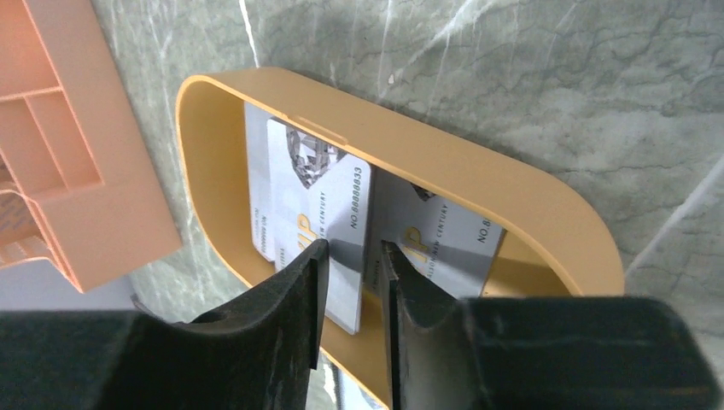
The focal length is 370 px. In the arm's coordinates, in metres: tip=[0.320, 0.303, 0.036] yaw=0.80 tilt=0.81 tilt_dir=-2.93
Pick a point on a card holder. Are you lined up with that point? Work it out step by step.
Card holder: at (557, 258)
Spot straight below the gripper: (354, 249)
Offset right in the image ≈ 0.075 m
Offset up in the image ≈ 0.036 m, after correcting for the viewing angle (in raw pixels, the point is below the landing spot)
Image right, in the arm's axes = (cos(yaw), sin(yaw)) = (cos(0.80), sin(0.80)) = (0.697, 0.717)
Image up, in the arm's axes = (-sin(yaw), cos(yaw)) = (-0.717, 0.697)
Move = offset right × image right + offset up × image up = 0.075 × (0.697, 0.717) + 0.036 × (-0.717, 0.697) = (0.026, 0.079) m
Target = tip + move = (0.320, 0.303) + (0.026, 0.079) = (0.346, 0.382) m
Length of the move = √(0.026² + 0.079²) = 0.083 m
Lined up (within 0.02 m)? 0.083 ≥ 0.02, so no
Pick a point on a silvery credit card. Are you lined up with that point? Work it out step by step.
Silvery credit card: at (320, 175)
Spot straight below the gripper: (354, 249)
Offset right in the image ≈ -0.011 m
Offset up in the image ≈ 0.031 m
Image right, in the arm's axes = (cos(yaw), sin(yaw)) = (cos(0.80), sin(0.80)) = (0.697, 0.717)
Image up, in the arm's axes = (-sin(yaw), cos(yaw)) = (-0.717, 0.697)
Move = offset right × image right + offset up × image up = -0.011 × (0.697, 0.717) + 0.031 × (-0.717, 0.697) = (-0.030, 0.014) m
Target = tip + move = (0.320, 0.303) + (-0.030, 0.014) = (0.290, 0.317) m
Length of the move = √((-0.030)² + 0.014²) = 0.033 m
Lined up (within 0.02 m)? 0.033 ≥ 0.02, so no
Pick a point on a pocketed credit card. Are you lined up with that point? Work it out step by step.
Pocketed credit card: at (254, 125)
Spot straight below the gripper: (354, 249)
Offset right in the image ≈ -0.052 m
Offset up in the image ≈ 0.042 m
Image right, in the arm's axes = (cos(yaw), sin(yaw)) = (cos(0.80), sin(0.80)) = (0.697, 0.717)
Image up, in the arm's axes = (-sin(yaw), cos(yaw)) = (-0.717, 0.697)
Move = offset right × image right + offset up × image up = -0.052 × (0.697, 0.717) + 0.042 × (-0.717, 0.697) = (-0.066, -0.008) m
Target = tip + move = (0.320, 0.303) + (-0.066, -0.008) = (0.254, 0.295) m
Length of the move = √((-0.066)² + (-0.008)²) = 0.066 m
Lined up (within 0.02 m)? 0.066 ≥ 0.02, so no
